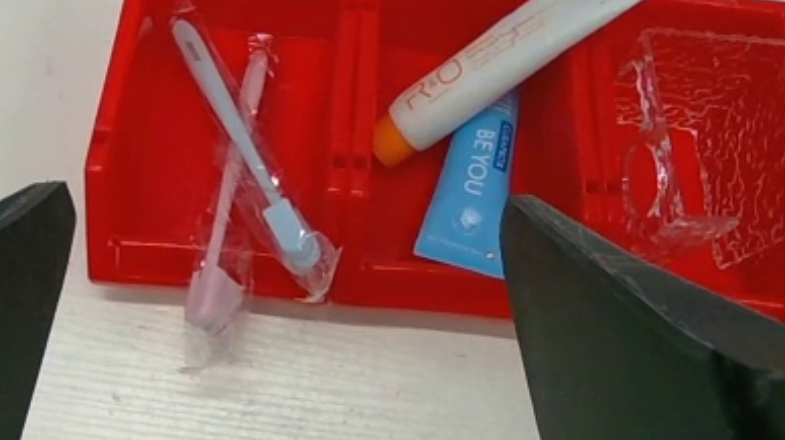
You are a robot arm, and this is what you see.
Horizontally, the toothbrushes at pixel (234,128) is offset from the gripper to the left.
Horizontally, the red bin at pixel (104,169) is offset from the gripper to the left.
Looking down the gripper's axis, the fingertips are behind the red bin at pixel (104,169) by 12.9 cm.
